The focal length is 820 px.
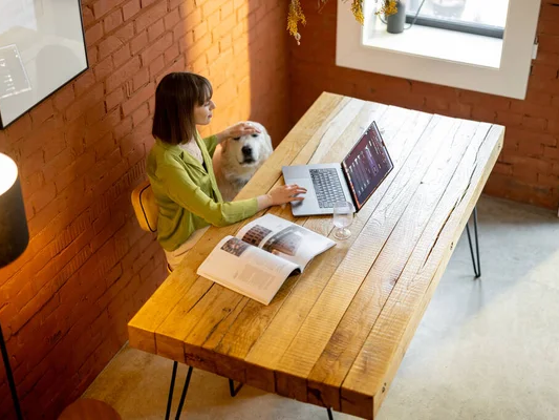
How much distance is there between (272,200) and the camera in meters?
3.04

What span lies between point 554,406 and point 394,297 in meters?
1.04

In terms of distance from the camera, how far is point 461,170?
329 cm

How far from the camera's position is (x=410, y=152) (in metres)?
3.42

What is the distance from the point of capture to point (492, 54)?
13.6 feet

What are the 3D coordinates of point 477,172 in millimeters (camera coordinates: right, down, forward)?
(788, -148, 3283)

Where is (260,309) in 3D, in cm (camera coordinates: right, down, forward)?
(-6, 31, 261)

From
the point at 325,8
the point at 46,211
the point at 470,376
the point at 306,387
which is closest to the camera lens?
the point at 306,387

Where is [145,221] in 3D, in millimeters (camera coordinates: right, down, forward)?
(-506, 42, 3107)

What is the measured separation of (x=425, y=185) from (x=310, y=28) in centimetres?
153

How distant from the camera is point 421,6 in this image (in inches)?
172

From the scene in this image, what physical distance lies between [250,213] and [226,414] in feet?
2.73

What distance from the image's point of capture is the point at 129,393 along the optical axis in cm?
335

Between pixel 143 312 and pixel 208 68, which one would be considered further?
pixel 208 68

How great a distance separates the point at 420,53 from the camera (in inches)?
165

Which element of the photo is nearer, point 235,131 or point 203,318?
point 203,318

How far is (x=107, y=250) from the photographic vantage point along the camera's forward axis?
3249mm

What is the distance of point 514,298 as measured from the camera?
3.79 m

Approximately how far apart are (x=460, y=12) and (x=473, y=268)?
1346mm

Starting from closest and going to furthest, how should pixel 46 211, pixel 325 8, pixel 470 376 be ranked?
pixel 46 211 < pixel 470 376 < pixel 325 8

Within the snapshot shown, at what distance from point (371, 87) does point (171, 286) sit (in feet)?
7.06

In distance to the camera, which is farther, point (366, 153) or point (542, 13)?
point (542, 13)

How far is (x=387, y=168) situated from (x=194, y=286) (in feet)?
3.34
